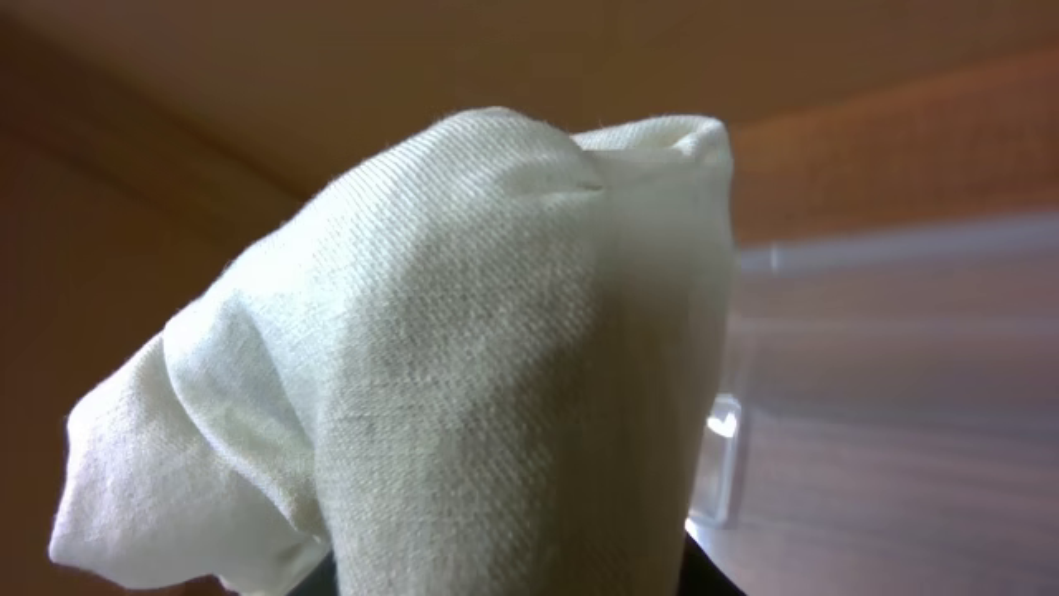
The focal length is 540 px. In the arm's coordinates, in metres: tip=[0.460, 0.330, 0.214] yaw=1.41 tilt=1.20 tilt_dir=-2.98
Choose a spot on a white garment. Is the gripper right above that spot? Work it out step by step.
White garment: at (417, 399)
Where the gripper would land: (523, 493)
Offset right in the picture ≈ 0.015 m (as if seen from straight overhead; perspective puts the point's pixel left of the landing spot)
Offset up in the picture ≈ -0.002 m
Picture right, in the arm's axes = (cos(yaw), sin(yaw)) = (cos(1.41), sin(1.41)) = (0.160, 0.987)
Picture up, in the arm's axes = (-sin(yaw), cos(yaw)) = (-0.987, 0.160)
Move = offset right × picture right + offset up × picture up = 0.015 × (0.160, 0.987) + (-0.002) × (-0.987, 0.160) = (0.004, 0.014) m
New position = tip + move = (0.460, 0.330) + (0.004, 0.014) = (0.464, 0.344) m
Distance to move = √(0.004² + 0.014²) = 0.015 m
Lined up (within 0.02 m)? 0.015 < 0.02, so yes
